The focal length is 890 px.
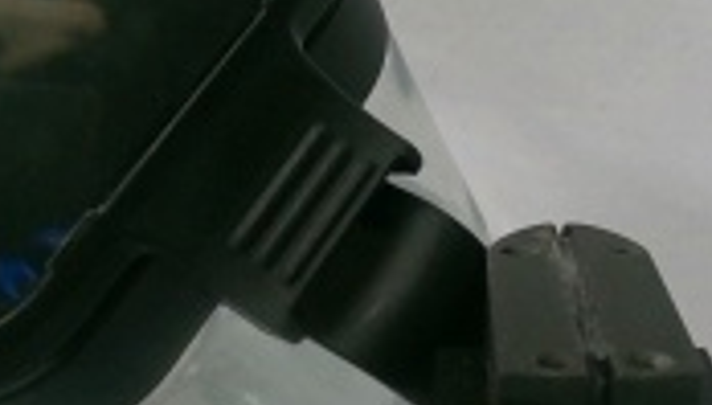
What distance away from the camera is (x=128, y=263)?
0.301 ft

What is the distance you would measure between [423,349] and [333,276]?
15 mm

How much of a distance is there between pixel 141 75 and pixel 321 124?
0.69 inches

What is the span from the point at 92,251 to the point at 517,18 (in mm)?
134

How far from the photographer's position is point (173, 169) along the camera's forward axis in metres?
0.090

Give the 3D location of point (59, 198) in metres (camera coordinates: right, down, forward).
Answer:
(-0.028, 0.000, 0.090)

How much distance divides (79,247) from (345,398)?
8.9cm

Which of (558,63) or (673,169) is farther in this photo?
(558,63)

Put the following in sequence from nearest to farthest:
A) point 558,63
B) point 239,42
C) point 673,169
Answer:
point 239,42, point 673,169, point 558,63

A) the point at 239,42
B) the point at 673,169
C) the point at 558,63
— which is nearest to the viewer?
the point at 239,42

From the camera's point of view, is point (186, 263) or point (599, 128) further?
point (599, 128)

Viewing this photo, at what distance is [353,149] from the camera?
0.295 ft

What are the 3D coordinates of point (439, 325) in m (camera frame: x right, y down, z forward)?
(0.008, 0.011, 0.082)

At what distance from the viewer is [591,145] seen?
0.581 ft

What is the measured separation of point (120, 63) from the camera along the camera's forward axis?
0.090 m

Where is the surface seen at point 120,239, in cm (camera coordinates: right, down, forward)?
(-2.2, 0.4, 9.0)

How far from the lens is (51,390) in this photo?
0.094 metres

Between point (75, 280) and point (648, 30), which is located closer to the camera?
point (75, 280)

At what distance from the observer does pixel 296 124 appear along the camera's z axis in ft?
0.295

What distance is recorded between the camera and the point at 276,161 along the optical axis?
90mm

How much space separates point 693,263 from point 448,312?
0.299ft

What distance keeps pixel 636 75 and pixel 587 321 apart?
11.3 centimetres

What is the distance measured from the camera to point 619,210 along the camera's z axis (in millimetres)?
168
